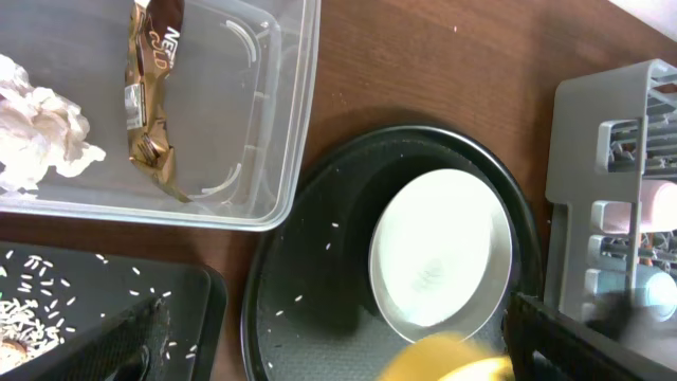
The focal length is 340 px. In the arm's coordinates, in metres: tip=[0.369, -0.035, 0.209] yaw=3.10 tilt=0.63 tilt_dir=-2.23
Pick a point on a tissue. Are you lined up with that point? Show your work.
Tissue: pixel (43, 123)
Where the gripper would land if it went straight down: (239, 238)
Gap right in the picture ~ -0.124 m
Gap up in the picture ~ 0.078 m
Picture right, in the arm's axes = (cos(yaw), sin(yaw)) = (cos(3.10), sin(3.10)) = (-0.999, 0.042)
Picture up, in the arm's axes = (-sin(yaw), cos(yaw)) = (-0.042, -0.999)
Move = gap right * picture right + gap up * picture up = -0.124 * (-0.999, 0.042) + 0.078 * (-0.042, -0.999) = (0.121, -0.083) m
New position = tip + move = (0.369, -0.035) + (0.121, -0.083) = (0.490, -0.118) m
Length of the move = sqrt(0.121**2 + (-0.083)**2) = 0.147 m
Lined up (within 0.02 m)? 0.147 >= 0.02, so no
